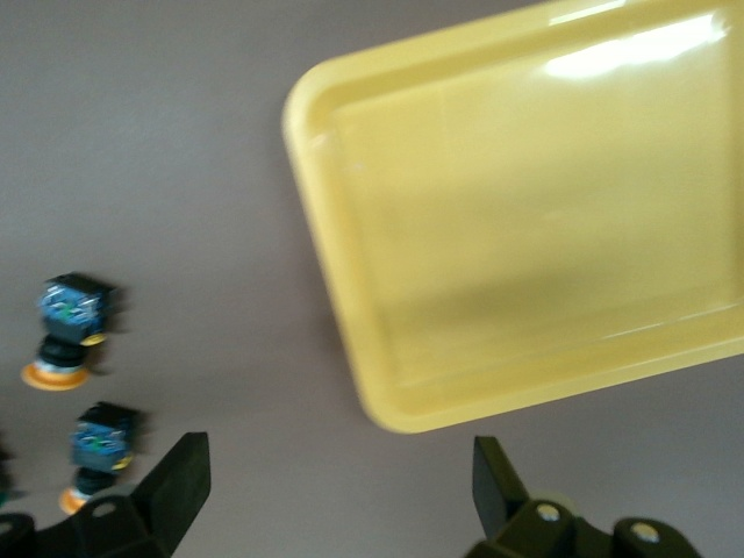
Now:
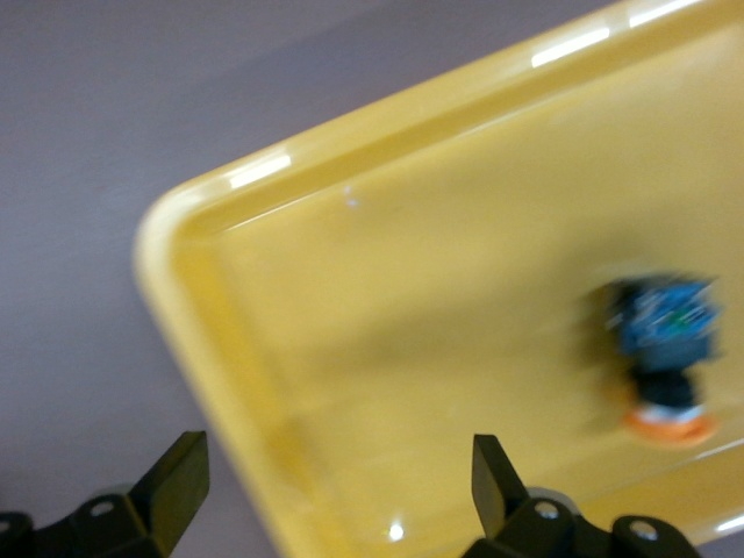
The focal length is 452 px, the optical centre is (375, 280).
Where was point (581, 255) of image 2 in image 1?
[584, 161]
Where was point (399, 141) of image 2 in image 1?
[472, 54]
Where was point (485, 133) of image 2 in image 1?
[530, 59]
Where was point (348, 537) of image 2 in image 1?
[385, 354]
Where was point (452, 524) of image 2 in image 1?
[462, 355]
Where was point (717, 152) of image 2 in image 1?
[689, 98]
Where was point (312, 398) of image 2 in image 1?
[376, 242]
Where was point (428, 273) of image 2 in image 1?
[474, 159]
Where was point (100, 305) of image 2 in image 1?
[232, 149]
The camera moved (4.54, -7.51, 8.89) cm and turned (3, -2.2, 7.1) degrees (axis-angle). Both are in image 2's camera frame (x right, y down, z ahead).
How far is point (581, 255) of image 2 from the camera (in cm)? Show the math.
Same point in image 1: (584, 161)
Lens distortion: small
Without the rotation = (584, 161) rotated by (-3, 2.2, -7.1) degrees = (587, 158)
Disparity in y = 158 - 255 = -97 px
Pixels from centre = 158 - 280 = -122 px
Depth = (focal length * move down - pixels from centre * move ahead) / disparity = (452 * (-7.51) - (-122) * 8.89) / (-97) = (-3394.52 - (-1084.58)) / (-97) = -2309.94 / (-97) = 23.8 cm
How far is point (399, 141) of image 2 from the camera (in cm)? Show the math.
Same point in image 1: (472, 54)
Lens distortion: small
Without the rotation = (472, 54) rotated by (-3, 2.2, -7.1) degrees = (461, 70)
Disparity in y = 70 - 141 = -71 px
Pixels from centre = 70 - 280 = -210 px
Depth = (focal length * move down - pixels from centre * move ahead) / disparity = (452 * (-7.51) - (-210) * 8.89) / (-71) = (-3394.52 - (-1866.9)) / (-71) = -1527.62 / (-71) = 21.5 cm
